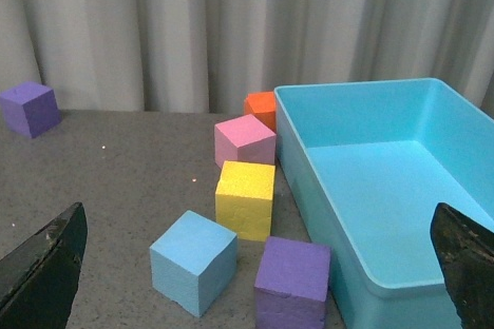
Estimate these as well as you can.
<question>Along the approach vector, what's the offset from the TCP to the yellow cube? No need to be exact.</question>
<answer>The yellow cube is 0.26 metres ahead.</answer>
